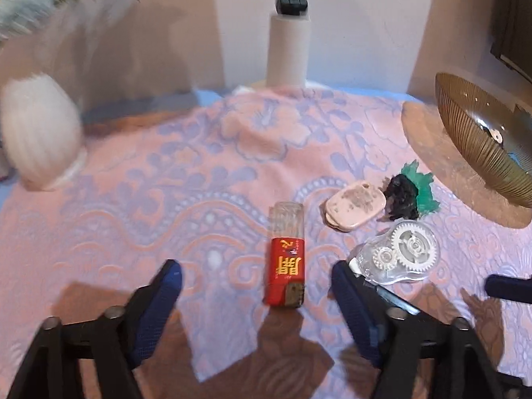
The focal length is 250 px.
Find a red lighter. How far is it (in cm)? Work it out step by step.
Pixel: (287, 266)
Edges: (270, 253), (304, 255)
Size in the image = √((304 - 270)² + (255 - 253)²) = 34 px
Real size ≈ 2.1 cm
Depth = focal length × real size / size in the image = 250 × 2.1 / 34 = 15.4 cm
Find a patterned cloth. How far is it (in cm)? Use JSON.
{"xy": [238, 374], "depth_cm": 11.0}
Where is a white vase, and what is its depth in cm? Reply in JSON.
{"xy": [54, 140], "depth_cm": 16.7}
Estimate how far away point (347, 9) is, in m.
0.25
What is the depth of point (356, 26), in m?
0.27
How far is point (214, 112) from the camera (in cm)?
24.4
